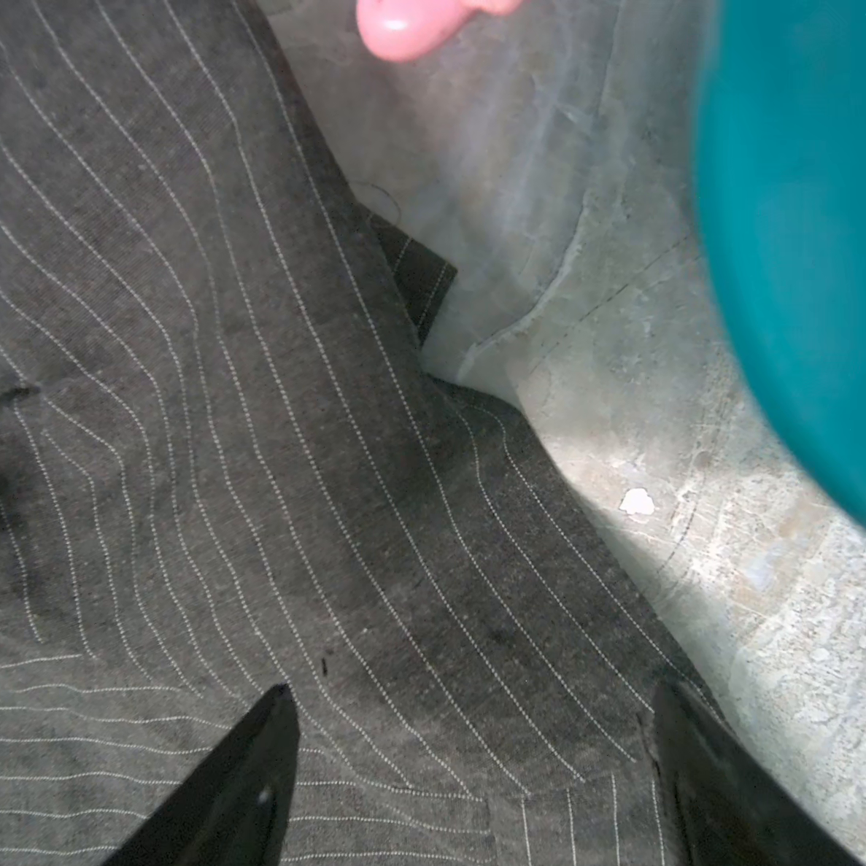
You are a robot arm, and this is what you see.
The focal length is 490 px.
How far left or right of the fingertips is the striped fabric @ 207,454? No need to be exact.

My estimate is 3in left.

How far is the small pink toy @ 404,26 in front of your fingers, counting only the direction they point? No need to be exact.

3in or so.

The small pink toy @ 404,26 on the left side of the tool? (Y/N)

Y

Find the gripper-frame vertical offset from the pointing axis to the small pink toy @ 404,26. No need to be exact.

Move the gripper 4in up.

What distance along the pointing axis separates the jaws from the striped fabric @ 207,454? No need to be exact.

2in or so.

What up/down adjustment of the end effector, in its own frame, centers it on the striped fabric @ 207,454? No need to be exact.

Move the gripper 1in up.

